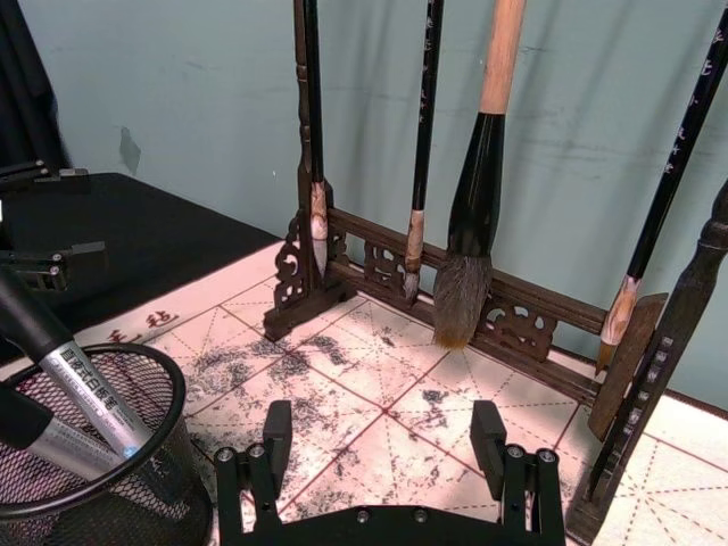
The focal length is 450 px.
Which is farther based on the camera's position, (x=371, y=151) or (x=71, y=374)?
(x=371, y=151)

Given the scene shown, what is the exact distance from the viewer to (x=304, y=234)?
0.356 meters

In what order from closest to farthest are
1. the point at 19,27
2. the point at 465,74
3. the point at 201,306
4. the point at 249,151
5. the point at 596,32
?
the point at 596,32
the point at 465,74
the point at 201,306
the point at 249,151
the point at 19,27

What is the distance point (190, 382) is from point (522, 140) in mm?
312

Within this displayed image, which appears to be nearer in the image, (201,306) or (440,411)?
(440,411)

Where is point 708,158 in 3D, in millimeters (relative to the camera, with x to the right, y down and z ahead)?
(215, -71, 275)

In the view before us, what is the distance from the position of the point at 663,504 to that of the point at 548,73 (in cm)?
28.0

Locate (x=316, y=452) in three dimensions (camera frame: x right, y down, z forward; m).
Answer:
(-0.029, 0.115, 0.286)

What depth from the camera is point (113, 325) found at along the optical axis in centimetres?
39.8

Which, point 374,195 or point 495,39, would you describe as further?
point 374,195

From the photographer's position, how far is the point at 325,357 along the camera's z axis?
1.189ft

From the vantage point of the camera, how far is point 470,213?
233mm

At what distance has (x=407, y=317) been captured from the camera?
1.344ft

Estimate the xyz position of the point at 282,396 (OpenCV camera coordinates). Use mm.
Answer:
(-58, 90, 327)

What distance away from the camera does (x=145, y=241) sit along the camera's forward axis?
54.1cm

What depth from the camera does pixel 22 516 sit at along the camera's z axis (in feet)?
0.500

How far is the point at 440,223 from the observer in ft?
1.347

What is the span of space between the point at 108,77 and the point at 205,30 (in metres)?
0.268

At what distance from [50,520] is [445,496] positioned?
193 millimetres

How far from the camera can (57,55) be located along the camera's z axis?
74.5 cm

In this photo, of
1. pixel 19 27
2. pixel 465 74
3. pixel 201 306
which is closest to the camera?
pixel 465 74

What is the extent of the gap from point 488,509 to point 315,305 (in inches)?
8.48

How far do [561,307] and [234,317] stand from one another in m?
0.280
